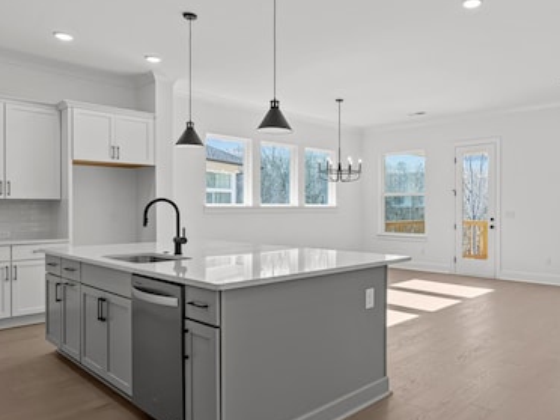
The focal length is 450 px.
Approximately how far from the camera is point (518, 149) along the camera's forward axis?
6.63 m

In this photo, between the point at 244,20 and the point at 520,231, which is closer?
the point at 244,20

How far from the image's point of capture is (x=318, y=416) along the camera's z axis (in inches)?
93.4

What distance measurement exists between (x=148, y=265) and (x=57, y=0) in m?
2.48

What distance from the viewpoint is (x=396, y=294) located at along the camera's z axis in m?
5.89

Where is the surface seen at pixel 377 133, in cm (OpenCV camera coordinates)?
(197, -154, 877)

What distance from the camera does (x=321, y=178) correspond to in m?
8.37

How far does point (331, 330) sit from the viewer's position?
8.06 feet

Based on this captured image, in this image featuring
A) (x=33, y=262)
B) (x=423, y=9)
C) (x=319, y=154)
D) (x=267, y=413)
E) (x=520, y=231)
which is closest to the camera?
(x=267, y=413)

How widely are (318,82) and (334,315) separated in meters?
3.95

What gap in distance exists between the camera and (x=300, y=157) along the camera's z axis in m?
7.90

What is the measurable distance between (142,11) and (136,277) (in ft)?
7.96

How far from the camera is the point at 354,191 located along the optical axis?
8.84 metres

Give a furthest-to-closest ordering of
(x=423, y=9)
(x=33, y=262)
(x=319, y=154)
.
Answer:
1. (x=319, y=154)
2. (x=33, y=262)
3. (x=423, y=9)

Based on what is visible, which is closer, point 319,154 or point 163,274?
point 163,274

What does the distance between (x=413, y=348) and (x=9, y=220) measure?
14.6ft

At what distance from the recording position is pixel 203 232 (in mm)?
6653

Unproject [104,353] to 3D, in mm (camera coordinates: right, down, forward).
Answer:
(-1073, 906, 3055)

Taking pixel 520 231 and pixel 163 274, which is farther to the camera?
pixel 520 231

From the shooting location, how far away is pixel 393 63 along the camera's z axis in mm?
4883

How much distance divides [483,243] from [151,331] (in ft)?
20.4

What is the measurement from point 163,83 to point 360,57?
97.0 inches

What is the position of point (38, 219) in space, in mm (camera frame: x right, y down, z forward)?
(-2599, 105, 5501)
